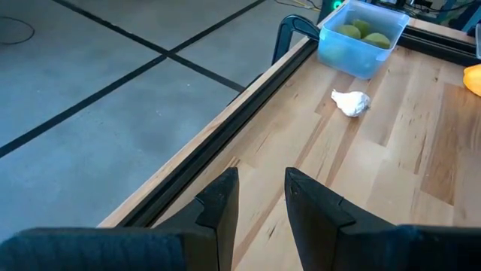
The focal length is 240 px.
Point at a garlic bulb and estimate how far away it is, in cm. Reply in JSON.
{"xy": [353, 102], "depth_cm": 36.4}
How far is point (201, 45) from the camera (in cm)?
210.6
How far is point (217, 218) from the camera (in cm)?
6.1
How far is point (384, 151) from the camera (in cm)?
34.0
